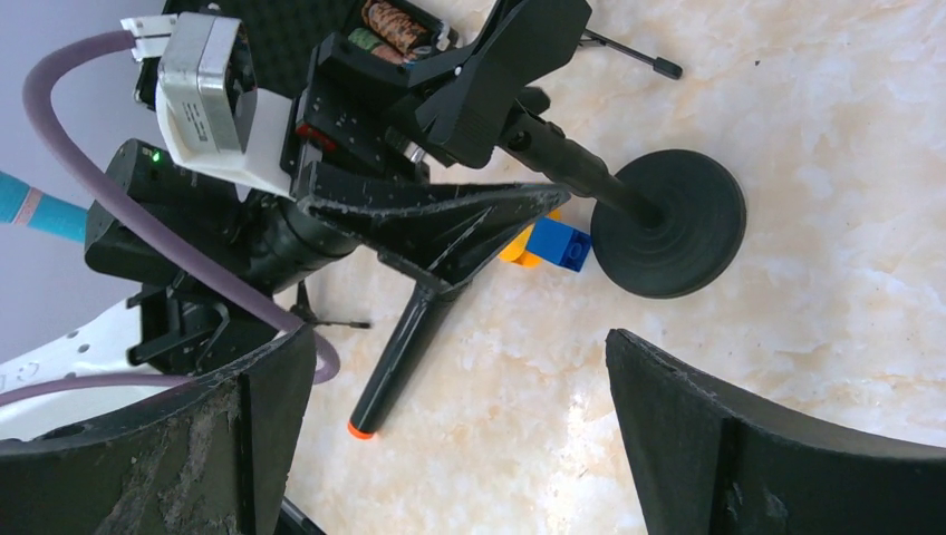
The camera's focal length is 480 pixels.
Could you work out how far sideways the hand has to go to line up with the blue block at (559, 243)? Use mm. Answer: 72 to the right
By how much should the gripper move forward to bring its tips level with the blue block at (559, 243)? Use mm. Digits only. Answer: 180
